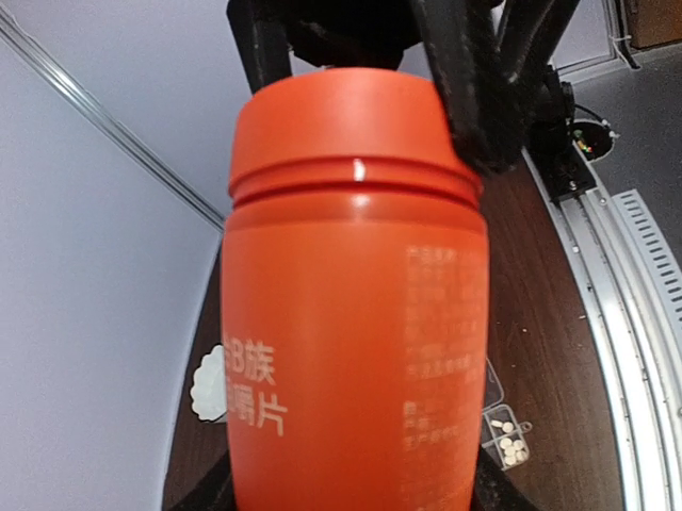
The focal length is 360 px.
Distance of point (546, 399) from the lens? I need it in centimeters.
Roughly 31.3 cm.

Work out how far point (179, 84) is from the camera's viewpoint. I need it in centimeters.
Maybe 61.4 cm.

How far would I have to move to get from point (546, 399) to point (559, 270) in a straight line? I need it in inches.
I'd say 6.0 in.

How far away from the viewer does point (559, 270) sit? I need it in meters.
Roughly 0.377 m.

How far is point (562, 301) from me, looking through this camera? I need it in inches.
Its depth is about 14.1 in.

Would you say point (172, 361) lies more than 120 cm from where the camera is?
no

